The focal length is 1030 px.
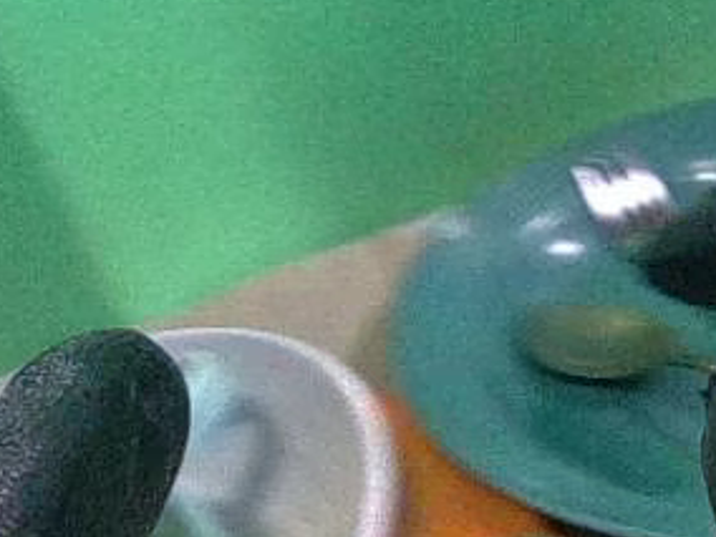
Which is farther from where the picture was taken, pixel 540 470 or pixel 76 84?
pixel 76 84

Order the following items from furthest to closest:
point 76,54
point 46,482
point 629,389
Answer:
point 76,54
point 629,389
point 46,482

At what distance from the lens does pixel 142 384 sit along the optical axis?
3.60 inches

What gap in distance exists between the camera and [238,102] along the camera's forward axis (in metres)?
0.413

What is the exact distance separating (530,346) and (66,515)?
0.885ft

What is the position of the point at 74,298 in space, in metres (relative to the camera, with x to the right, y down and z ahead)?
(-0.122, 0.014, 0.439)

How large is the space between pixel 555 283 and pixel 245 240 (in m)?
0.144

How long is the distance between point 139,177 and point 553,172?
0.545ft

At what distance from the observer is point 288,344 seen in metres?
0.266

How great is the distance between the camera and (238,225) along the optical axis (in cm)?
43.6

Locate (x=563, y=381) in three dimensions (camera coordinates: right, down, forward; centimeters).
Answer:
(6.5, 3.6, 31.9)

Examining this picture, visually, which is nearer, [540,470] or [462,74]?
[540,470]

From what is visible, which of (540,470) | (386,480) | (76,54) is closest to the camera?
(386,480)

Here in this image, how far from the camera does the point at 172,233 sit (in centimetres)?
43.3

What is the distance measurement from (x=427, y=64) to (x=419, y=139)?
32 millimetres

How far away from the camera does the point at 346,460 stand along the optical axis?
240 millimetres

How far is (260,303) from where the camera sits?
0.433 metres

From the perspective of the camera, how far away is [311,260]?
448 millimetres

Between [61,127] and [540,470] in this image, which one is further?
[61,127]

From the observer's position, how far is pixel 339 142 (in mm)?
428

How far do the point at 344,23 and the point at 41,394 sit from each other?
0.342 metres

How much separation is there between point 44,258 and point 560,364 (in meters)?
0.227

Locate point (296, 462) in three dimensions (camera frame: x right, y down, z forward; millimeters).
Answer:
(-16, 50, 259)
